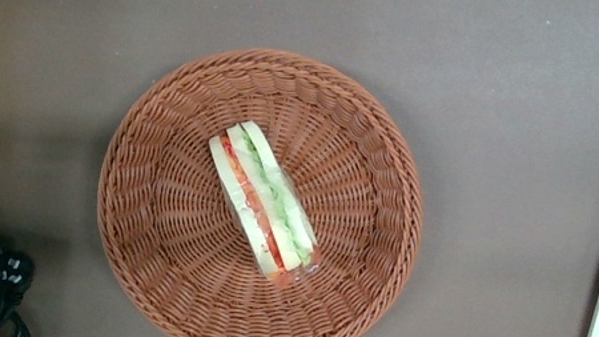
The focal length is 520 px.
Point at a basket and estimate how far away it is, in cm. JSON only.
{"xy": [160, 281], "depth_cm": 50.9}
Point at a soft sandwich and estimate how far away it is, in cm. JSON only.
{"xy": [262, 197], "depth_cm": 42.8}
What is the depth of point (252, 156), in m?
0.449
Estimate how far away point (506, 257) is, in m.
0.524
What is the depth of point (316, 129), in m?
0.487
